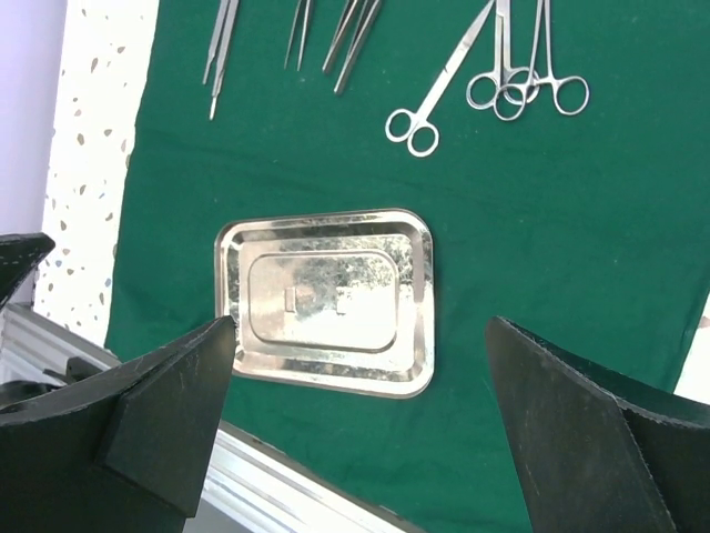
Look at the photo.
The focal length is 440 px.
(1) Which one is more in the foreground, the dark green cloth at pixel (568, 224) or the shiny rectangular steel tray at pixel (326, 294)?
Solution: dark green cloth
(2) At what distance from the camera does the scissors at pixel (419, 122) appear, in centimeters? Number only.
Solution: 38.1
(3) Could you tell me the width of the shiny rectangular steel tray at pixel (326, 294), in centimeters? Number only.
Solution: 16.7
